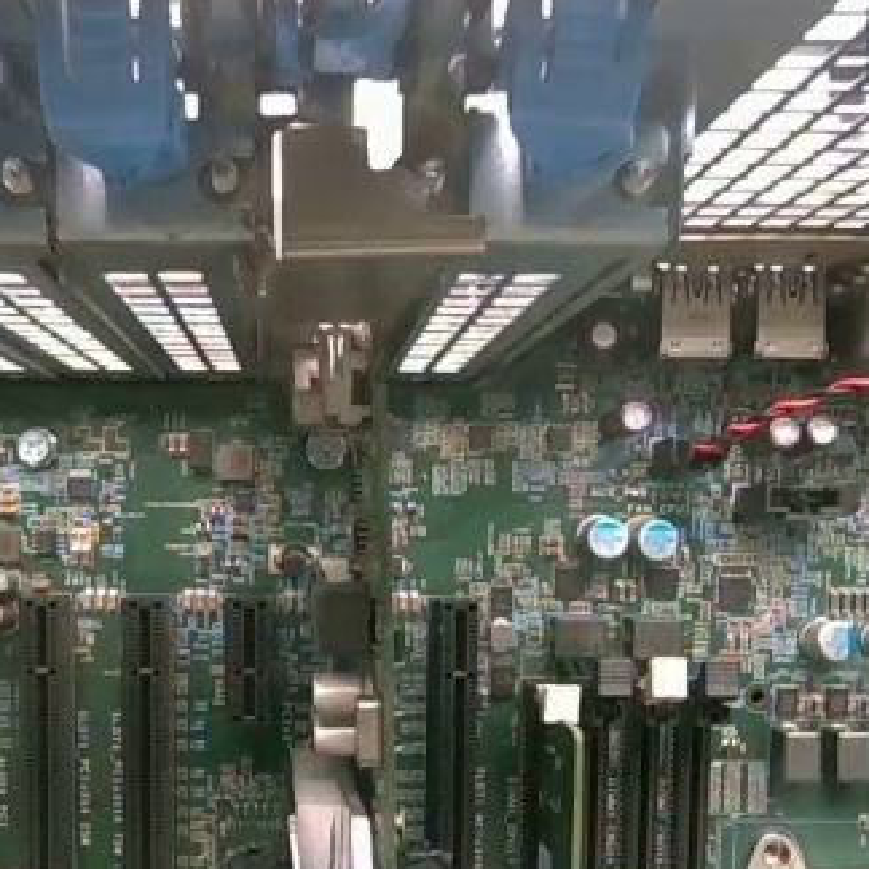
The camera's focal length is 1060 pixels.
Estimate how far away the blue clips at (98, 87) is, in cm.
9.5
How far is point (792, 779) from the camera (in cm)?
21.1
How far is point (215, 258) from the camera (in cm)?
11.4
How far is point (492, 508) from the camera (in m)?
0.214
